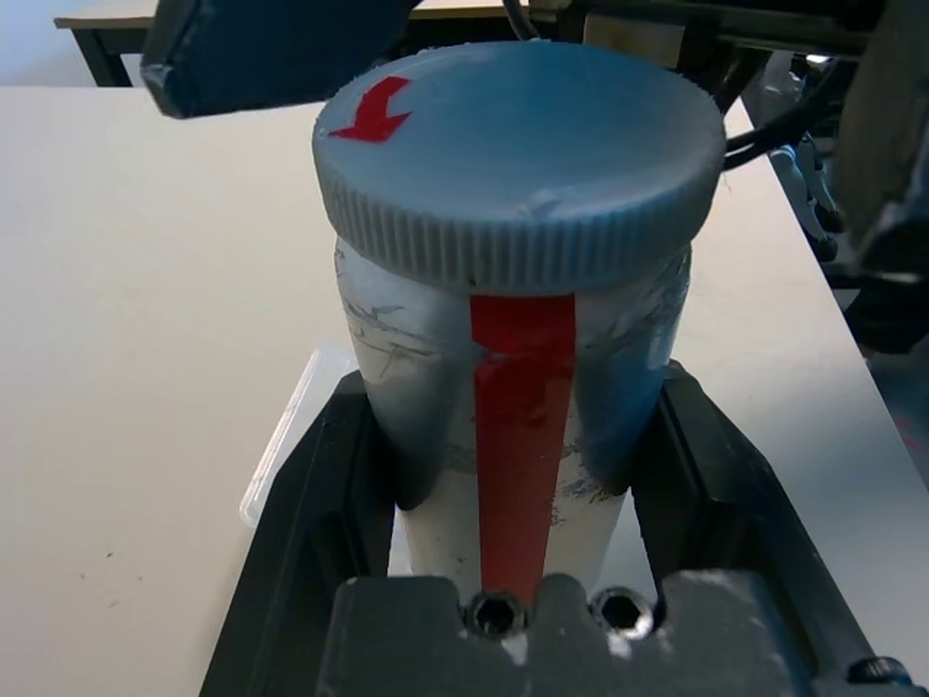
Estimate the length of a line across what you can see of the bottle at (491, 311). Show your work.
Physical size ≈ 4.9 cm
Edge pixels: (337, 269), (667, 360)
Apparent size = √((667 - 337)² + (360 - 269)²) = 342 px
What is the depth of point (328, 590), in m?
0.079
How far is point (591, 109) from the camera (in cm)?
7.2
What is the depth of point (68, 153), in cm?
50.6
